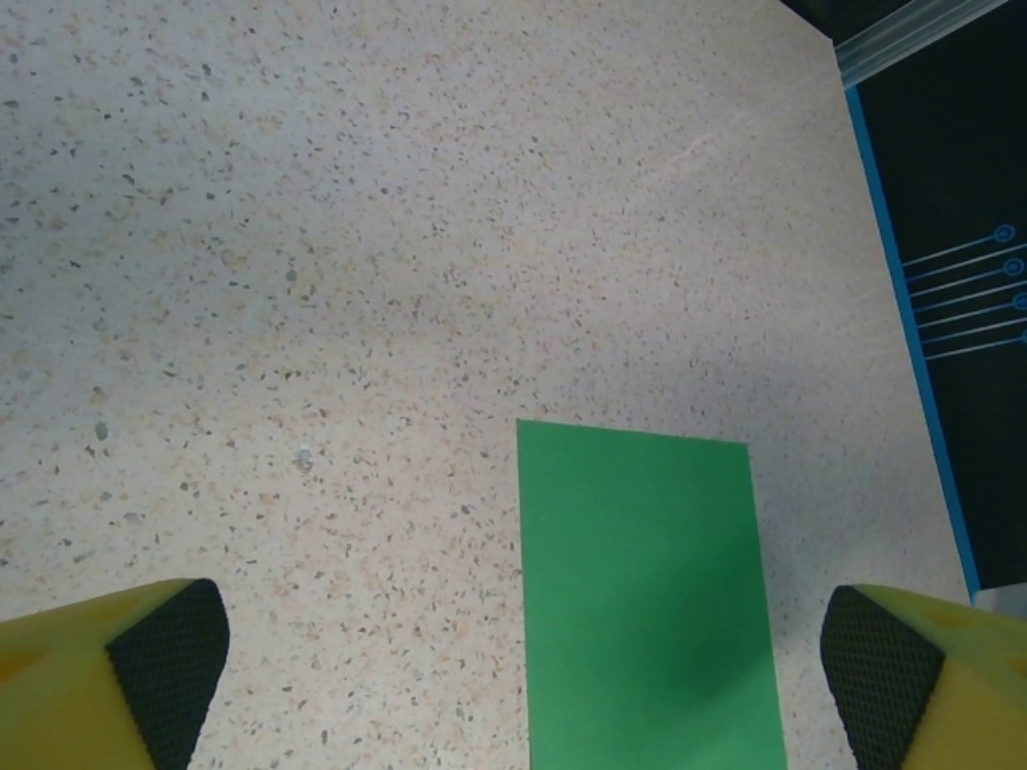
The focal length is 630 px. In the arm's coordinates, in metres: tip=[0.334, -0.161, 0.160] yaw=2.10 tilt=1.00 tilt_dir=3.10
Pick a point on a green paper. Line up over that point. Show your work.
Green paper: pixel (647, 626)
Spot straight below the gripper: (230, 595)
Offset right in the image: about 0.206 m
Offset up in the image: about -0.016 m
Image right, in the arm's axes = (cos(yaw), sin(yaw)) = (cos(2.10), sin(2.10)) = (-0.505, 0.863)
Image up, in the arm's axes = (-sin(yaw), cos(yaw)) = (-0.863, -0.505)
Move = offset right * image right + offset up * image up = 0.206 * (-0.505, 0.863) + (-0.016) * (-0.863, -0.505) = (-0.090, 0.186) m
Goal = tip + move = (0.334, -0.161) + (-0.090, 0.186) = (0.244, 0.025) m
Length of the move = sqrt((-0.090)^2 + 0.186^2) = 0.207 m
Already lined up (within 0.02 m)? 0.207 >= 0.02, so no
